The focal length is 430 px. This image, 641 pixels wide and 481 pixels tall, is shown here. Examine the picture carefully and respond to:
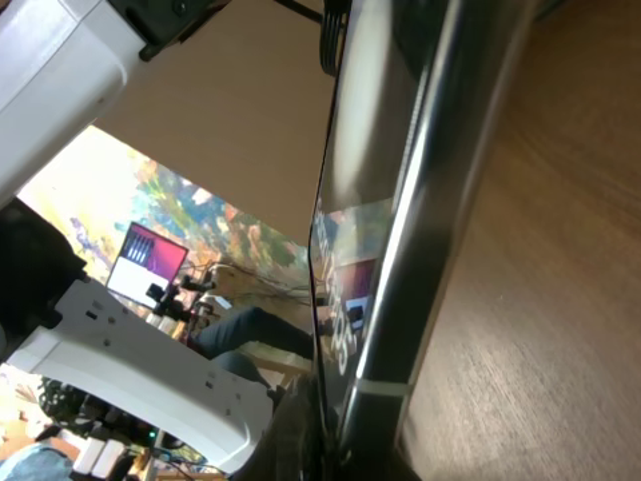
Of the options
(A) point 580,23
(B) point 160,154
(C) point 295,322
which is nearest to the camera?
(A) point 580,23

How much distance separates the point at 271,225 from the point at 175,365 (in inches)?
21.65

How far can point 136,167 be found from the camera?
7.635 feet

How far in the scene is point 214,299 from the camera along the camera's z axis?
2173 millimetres

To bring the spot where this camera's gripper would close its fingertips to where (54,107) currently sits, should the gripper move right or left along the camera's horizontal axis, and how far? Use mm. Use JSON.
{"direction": "left", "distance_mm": 142}

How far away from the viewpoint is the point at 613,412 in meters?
0.288

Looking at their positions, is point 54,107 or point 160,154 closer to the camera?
point 54,107

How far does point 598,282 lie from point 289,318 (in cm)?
211.9

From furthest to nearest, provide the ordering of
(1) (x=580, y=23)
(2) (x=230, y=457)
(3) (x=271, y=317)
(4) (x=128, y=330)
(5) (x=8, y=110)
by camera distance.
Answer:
(3) (x=271, y=317) → (1) (x=580, y=23) → (2) (x=230, y=457) → (4) (x=128, y=330) → (5) (x=8, y=110)

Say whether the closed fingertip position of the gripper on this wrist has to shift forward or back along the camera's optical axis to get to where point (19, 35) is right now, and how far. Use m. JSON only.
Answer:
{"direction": "forward", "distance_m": 0.116}

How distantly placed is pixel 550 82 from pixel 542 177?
15.4cm

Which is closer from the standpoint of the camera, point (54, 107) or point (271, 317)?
point (54, 107)

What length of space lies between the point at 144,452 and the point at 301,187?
1.288 m

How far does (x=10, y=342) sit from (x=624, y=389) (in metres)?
0.414

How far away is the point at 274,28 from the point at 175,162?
0.297 m

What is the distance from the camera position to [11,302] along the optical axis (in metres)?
0.284

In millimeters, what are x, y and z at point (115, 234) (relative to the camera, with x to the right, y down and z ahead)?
(-1149, -34, 2471)

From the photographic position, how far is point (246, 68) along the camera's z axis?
75.9cm

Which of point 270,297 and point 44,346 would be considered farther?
point 270,297

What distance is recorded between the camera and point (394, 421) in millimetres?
64

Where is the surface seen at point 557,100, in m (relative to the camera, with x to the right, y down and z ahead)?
(0.284, -0.167, 0.504)

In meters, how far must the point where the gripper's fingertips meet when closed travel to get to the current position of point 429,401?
0.403

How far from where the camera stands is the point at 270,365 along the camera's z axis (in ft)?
6.767

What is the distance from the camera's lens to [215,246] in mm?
2545

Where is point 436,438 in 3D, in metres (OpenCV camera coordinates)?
(0.114, 0.195, 0.421)

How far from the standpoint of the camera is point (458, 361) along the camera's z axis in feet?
1.459

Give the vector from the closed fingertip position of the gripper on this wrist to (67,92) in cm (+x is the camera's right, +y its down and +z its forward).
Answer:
(-13.3, -11.0, 13.0)
